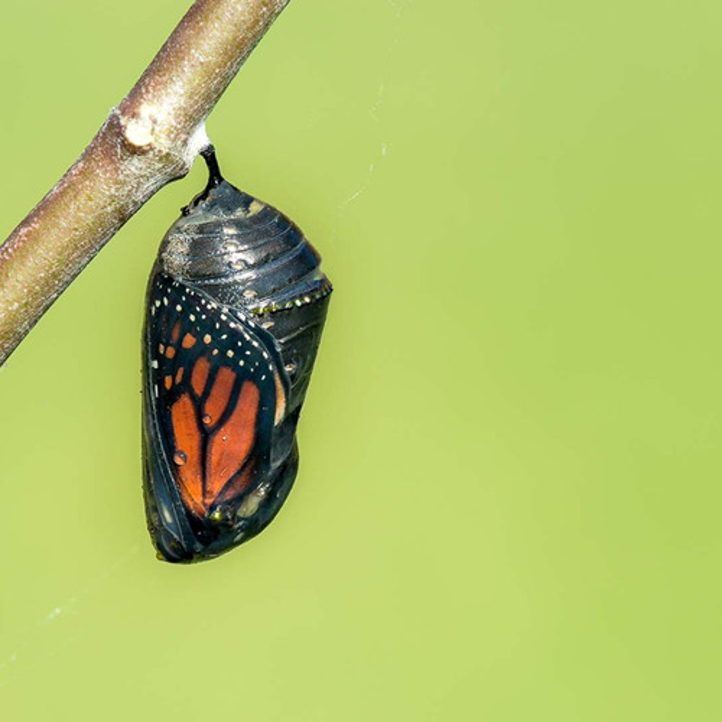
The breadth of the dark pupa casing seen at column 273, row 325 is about 11 mm.
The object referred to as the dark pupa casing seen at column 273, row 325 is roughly 25 mm long.
